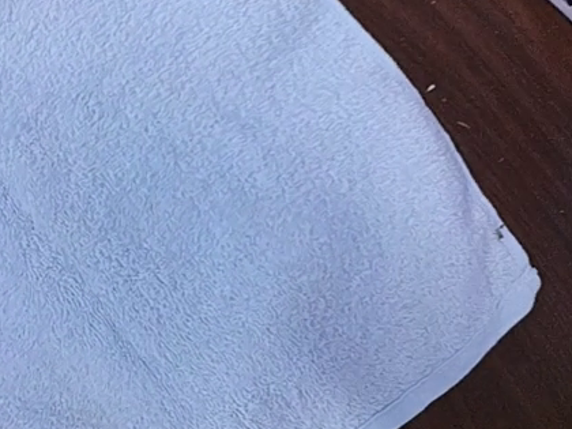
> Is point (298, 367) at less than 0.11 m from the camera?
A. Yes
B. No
B. No
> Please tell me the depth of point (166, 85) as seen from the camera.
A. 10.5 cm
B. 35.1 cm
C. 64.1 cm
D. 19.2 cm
D. 19.2 cm
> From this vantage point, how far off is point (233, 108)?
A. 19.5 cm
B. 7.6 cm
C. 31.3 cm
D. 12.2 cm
A. 19.5 cm
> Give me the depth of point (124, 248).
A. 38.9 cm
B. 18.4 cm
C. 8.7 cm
B. 18.4 cm
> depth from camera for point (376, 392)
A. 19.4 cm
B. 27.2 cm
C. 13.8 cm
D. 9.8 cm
A. 19.4 cm
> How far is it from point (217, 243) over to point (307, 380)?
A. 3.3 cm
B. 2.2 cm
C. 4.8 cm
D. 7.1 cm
D. 7.1 cm
